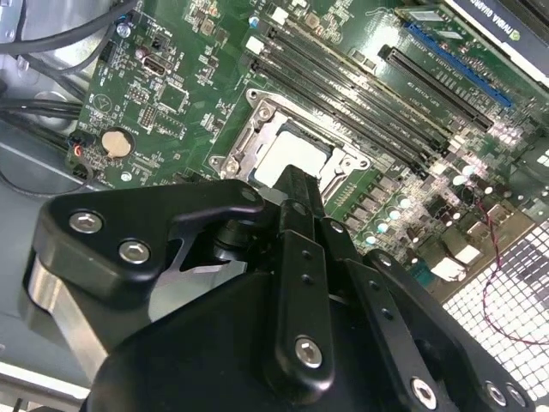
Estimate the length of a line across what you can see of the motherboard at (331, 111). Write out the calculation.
True span ≈ 30.5 cm
Opposite edges: (106, 47), (519, 165)
Span in pixels = √((519 − 106)² + (165 − 47)²) = 430 px
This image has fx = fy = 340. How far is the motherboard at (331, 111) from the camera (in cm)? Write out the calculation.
Distance from the camera = focal length × true span ÷ span in pixels = 340 × 30.5 ÷ 430 = 24.1 cm
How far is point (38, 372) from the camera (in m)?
0.14
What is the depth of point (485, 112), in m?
0.24
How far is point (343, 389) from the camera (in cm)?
6.6
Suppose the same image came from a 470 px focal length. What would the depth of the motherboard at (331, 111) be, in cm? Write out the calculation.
Distance from the camera = focal length × true span ÷ span in pixels = 470 × 30.5 ÷ 430 = 33.3 cm
